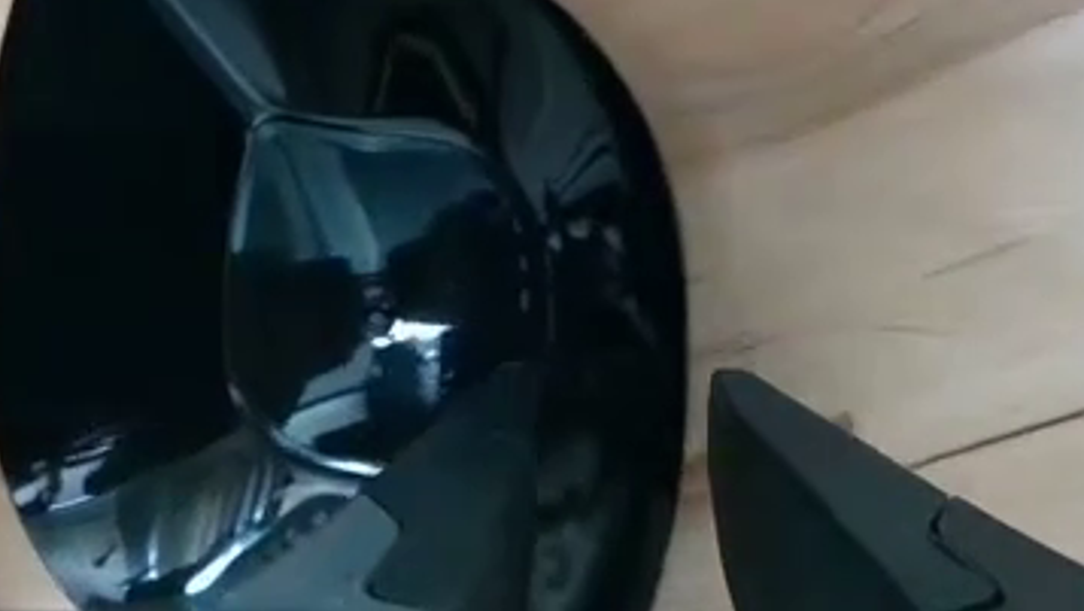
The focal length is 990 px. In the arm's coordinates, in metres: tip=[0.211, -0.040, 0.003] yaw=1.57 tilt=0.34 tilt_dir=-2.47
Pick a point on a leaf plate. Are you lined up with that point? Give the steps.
Leaf plate: pixel (329, 241)
Where the gripper would land: (641, 408)
Offset right in the picture: about -0.037 m
Offset up in the picture: about 0.020 m
Picture right, in the arm's axes = (cos(yaw), sin(yaw)) = (cos(1.57), sin(1.57)) = (0.001, 1.000)
Picture up, in the arm's axes = (-sin(yaw), cos(yaw)) = (-1.000, 0.001)
Move = offset right * picture right + offset up * picture up = -0.037 * (0.001, 1.000) + 0.020 * (-1.000, 0.001) = (-0.020, -0.037) m
New position = tip + move = (0.211, -0.040) + (-0.020, -0.037) = (0.191, -0.077) m
Distance to move = sqrt((-0.020)^2 + (-0.037)^2) = 0.042 m
Lined up (within 0.02 m)? 0.042 >= 0.02, so no
